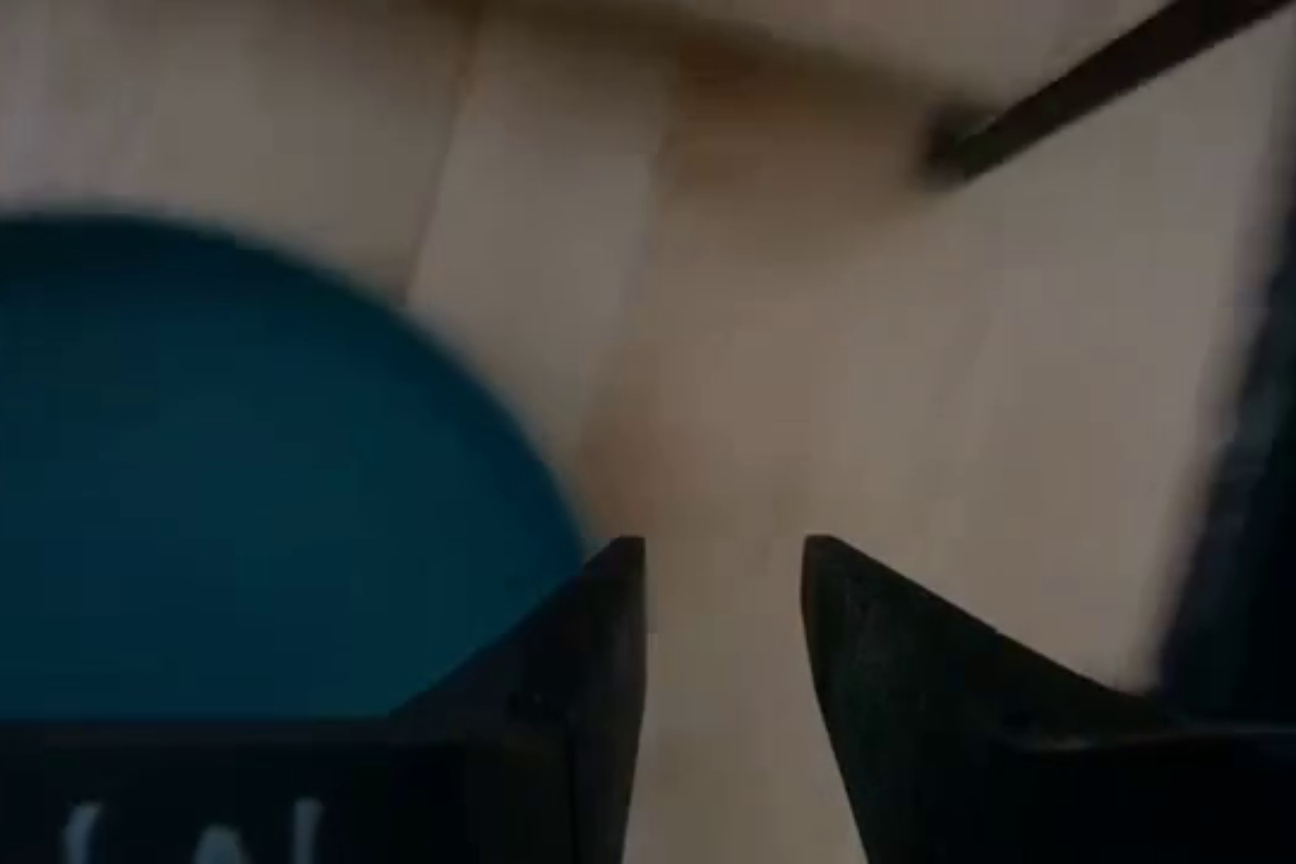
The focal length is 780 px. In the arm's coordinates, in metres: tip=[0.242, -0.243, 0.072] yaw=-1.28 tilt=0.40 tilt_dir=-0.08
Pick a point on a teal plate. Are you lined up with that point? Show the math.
Teal plate: at (178, 481)
Where the gripper would land: (661, 527)
Gap right in the image: about -0.105 m
Gap up in the image: about 0.012 m
Image right, in the arm's axes = (cos(yaw), sin(yaw)) = (cos(-1.28), sin(-1.28)) = (0.287, -0.958)
Image up, in the arm's axes = (-sin(yaw), cos(yaw)) = (0.958, 0.287)
Move = gap right * image right + gap up * image up = -0.105 * (0.287, -0.958) + 0.012 * (0.958, 0.287) = (-0.019, 0.104) m
Goal = tip + move = (0.242, -0.243) + (-0.019, 0.104) = (0.223, -0.139) m
Distance to move = sqrt((-0.019)^2 + 0.104^2) = 0.106 m
Lined up (within 0.02 m)? 0.106 >= 0.02, so no
